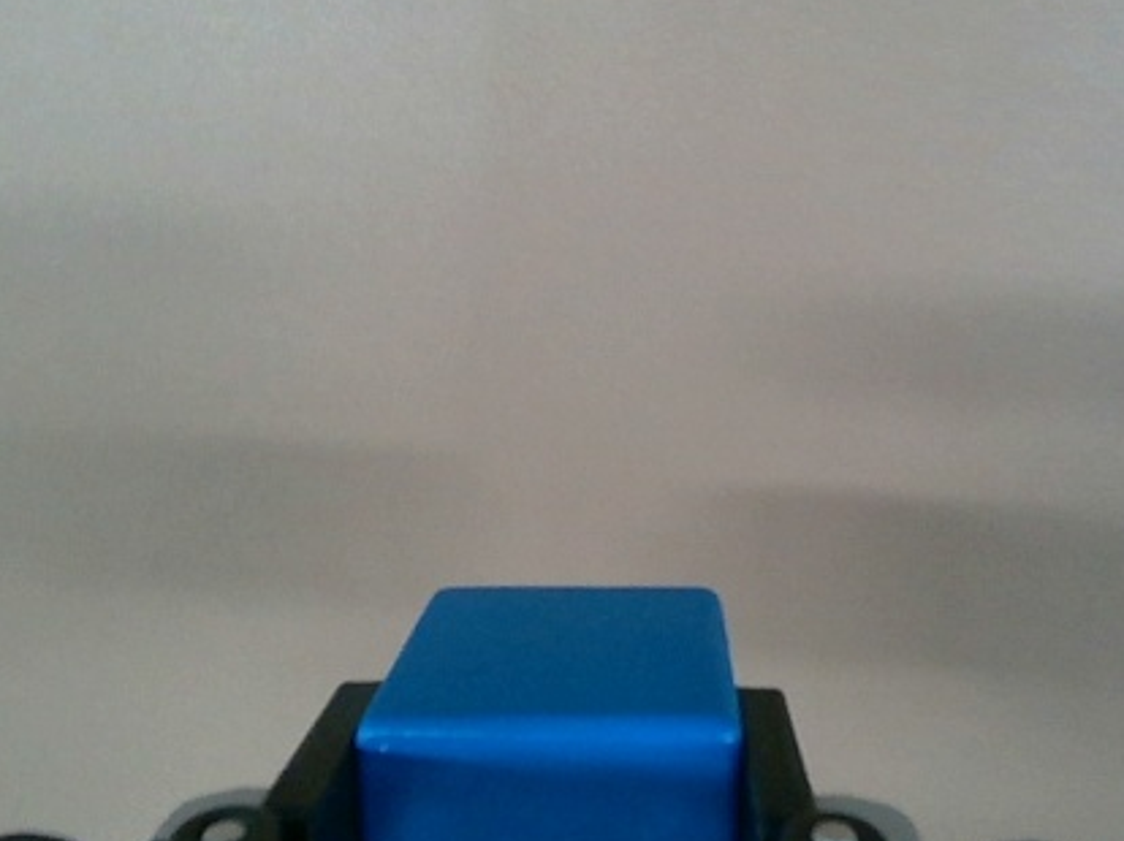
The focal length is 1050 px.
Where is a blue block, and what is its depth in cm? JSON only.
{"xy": [552, 790], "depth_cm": 12.6}
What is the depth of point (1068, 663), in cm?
34.1
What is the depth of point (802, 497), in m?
0.333
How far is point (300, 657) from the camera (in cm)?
35.8
